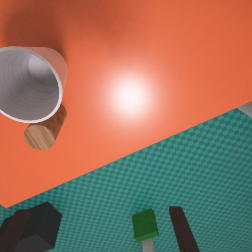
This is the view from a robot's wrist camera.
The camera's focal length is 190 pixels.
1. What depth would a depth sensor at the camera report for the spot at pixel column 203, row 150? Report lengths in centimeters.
155
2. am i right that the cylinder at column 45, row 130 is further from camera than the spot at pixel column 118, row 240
no
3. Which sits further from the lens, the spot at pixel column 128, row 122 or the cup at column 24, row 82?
spot at pixel column 128, row 122
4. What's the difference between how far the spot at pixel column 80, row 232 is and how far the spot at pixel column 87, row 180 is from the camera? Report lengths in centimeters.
34
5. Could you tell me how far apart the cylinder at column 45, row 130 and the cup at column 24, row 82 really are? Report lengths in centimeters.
7
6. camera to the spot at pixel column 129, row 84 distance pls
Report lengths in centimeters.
28
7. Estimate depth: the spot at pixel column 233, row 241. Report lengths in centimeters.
219
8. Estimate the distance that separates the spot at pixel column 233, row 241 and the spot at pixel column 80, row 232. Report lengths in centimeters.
165
